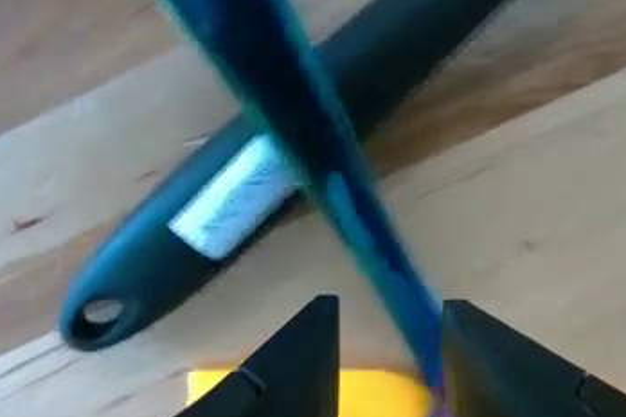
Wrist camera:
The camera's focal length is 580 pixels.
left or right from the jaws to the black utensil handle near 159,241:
Left
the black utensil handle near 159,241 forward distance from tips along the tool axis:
14 mm
